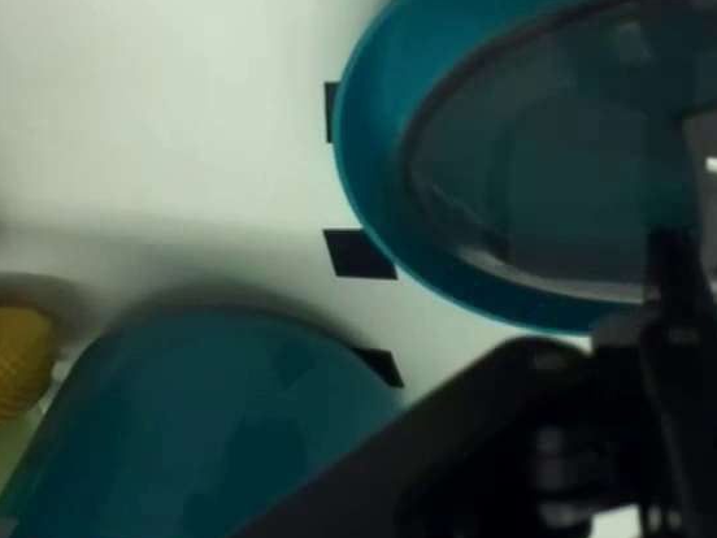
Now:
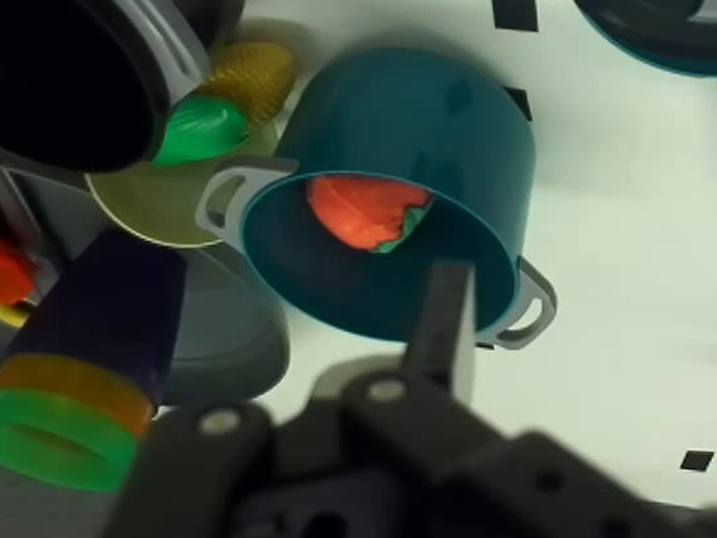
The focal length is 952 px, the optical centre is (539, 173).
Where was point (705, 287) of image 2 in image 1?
out of view
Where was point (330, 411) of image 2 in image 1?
on the gripper
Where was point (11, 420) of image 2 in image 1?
out of view
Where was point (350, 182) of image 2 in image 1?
hidden
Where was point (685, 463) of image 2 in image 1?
out of view
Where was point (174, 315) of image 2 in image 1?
out of view
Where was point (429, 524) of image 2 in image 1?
on the gripper
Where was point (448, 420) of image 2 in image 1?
on the gripper
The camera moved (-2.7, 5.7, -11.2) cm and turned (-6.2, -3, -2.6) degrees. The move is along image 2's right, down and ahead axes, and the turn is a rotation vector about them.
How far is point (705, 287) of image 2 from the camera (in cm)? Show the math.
In image 1: out of view, so can't triangulate
Depth by eye ≈ 50.8 cm
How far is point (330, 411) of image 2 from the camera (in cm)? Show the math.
In image 1: it moves with the camera, so can't triangulate
Depth by eye ≈ 11.6 cm
